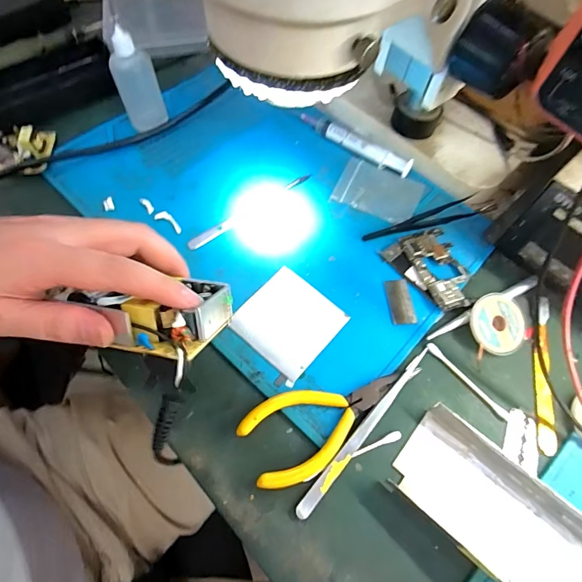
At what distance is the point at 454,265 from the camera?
1.042 feet

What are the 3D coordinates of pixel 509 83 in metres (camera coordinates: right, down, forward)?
(0.142, -0.135, 0.249)

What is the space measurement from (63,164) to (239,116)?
6.67 inches

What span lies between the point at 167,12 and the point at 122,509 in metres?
0.55

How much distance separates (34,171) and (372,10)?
0.31m

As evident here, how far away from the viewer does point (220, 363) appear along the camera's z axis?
0.880 ft

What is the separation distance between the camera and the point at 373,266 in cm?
31.4

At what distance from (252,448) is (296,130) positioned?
0.30 m

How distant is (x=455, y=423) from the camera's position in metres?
0.26

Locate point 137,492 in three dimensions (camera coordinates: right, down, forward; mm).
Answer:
(-163, 213, 405)

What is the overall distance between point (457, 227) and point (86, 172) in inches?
13.12

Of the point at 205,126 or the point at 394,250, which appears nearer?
the point at 394,250

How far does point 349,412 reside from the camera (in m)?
0.25

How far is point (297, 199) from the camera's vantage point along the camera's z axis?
344mm

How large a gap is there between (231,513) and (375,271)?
20.1cm

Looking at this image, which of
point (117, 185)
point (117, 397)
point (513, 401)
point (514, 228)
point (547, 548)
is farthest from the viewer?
point (117, 397)

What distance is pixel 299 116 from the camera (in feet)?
1.27

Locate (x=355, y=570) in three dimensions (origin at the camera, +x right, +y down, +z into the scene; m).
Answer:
(0.037, 0.160, 0.218)

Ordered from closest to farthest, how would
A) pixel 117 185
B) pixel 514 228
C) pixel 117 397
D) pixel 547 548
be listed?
pixel 547 548 → pixel 514 228 → pixel 117 185 → pixel 117 397

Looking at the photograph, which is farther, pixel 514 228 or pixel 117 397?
pixel 117 397

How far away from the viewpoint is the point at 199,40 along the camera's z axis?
1.383ft

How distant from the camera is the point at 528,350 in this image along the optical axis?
28.9cm

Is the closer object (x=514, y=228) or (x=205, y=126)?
(x=514, y=228)
